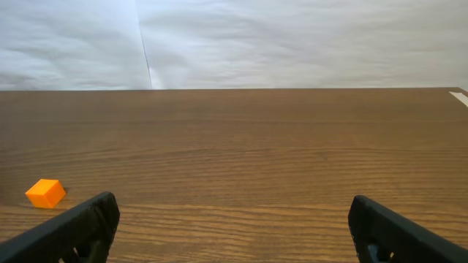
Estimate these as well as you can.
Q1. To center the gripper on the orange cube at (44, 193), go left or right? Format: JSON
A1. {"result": "left"}

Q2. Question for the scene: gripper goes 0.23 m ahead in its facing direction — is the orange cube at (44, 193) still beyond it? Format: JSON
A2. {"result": false}

